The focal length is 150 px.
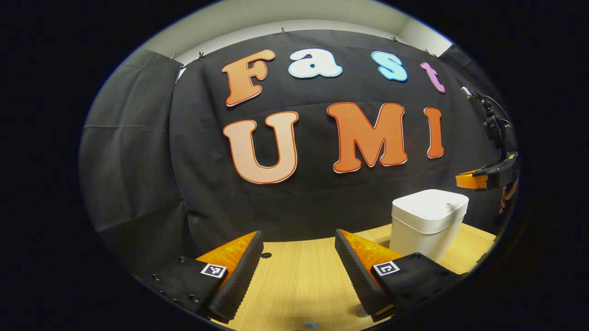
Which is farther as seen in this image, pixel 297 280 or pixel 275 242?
pixel 275 242

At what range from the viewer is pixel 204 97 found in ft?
1.88

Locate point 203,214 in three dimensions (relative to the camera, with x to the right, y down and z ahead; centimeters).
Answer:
(-46.2, 25.9, 61.8)

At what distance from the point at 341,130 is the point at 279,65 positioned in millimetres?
450

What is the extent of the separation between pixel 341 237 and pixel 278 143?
1.669ft

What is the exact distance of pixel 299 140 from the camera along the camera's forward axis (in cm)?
57.8

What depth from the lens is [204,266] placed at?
6.2cm

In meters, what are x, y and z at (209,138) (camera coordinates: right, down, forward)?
(-0.416, -0.171, 0.621)

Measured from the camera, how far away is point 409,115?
46.4 cm

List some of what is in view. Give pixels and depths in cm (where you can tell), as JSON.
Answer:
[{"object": "light wooden desk", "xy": [303, 276], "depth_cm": 37.9}, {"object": "white desktop garbage bin", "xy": [428, 223]}]

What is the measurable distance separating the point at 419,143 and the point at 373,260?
0.68 metres

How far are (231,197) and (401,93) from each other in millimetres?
970

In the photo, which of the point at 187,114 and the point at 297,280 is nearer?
the point at 297,280

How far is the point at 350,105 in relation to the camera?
1.679ft

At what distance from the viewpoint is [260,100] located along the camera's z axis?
0.56 meters

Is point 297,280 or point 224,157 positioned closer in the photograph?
point 297,280

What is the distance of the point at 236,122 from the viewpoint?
1.945 feet

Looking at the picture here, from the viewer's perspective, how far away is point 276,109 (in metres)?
0.56
